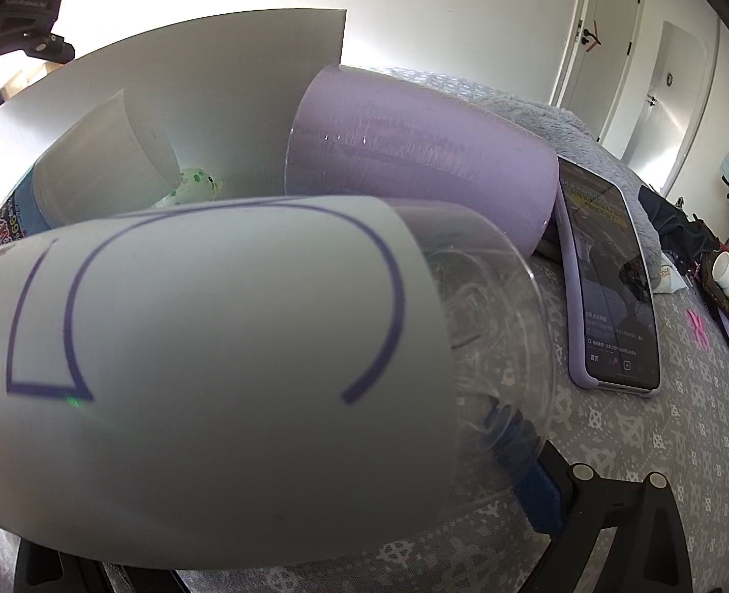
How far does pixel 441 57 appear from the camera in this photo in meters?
1.11

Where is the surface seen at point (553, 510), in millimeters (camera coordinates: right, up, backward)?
(59, -63, -66)

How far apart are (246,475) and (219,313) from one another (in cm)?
2.7

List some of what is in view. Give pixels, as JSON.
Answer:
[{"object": "clear bottle", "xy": [227, 366]}]

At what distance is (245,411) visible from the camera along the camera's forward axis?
44mm

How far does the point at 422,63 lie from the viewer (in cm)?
111.5

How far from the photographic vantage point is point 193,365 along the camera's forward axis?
0.141ft

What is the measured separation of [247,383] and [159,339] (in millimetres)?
16

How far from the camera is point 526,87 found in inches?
54.17

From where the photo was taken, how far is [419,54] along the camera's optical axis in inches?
42.23

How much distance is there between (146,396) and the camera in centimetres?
4.0

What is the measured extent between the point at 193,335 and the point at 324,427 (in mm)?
25

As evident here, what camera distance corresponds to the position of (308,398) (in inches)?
1.83

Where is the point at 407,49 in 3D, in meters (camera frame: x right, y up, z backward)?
(0.206, 1.058, -1.034)
